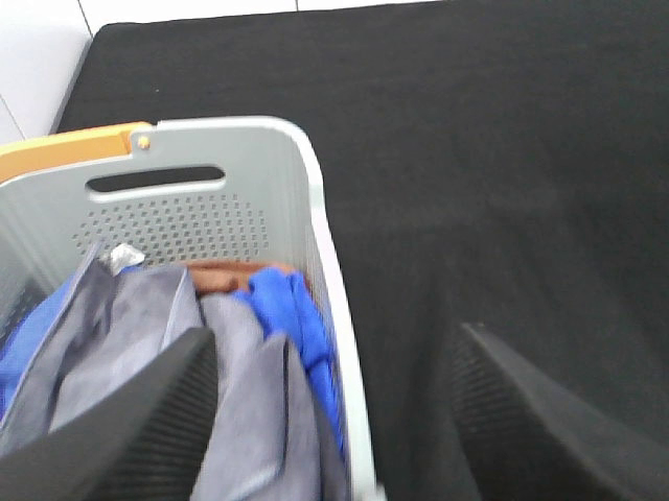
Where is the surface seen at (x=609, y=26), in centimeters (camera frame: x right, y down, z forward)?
(45.6, -33.1, 85.6)

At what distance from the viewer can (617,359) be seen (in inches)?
18.74

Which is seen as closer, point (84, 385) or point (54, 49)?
point (84, 385)

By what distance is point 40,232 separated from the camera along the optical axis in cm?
43.3

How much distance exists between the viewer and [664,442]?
16.67 inches

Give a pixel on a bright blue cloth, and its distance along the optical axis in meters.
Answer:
(284,312), 0.399 meters

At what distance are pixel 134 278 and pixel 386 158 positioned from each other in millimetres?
341

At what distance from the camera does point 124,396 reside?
86 mm

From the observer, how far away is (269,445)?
321mm

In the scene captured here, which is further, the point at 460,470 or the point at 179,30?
the point at 179,30

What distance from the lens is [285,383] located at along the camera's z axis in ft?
1.174

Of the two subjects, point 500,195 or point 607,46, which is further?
point 607,46

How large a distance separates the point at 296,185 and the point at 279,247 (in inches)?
3.41

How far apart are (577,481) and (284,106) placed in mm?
703

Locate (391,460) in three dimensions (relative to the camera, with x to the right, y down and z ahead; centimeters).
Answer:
(4.7, 18.7, 41.6)

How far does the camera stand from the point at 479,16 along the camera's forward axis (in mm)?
898

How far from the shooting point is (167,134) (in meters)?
0.387

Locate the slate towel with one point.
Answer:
(146, 355)

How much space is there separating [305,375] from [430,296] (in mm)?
200

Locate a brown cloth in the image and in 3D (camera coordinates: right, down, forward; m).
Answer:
(225, 273), at (-0.097, 0.042, 0.467)
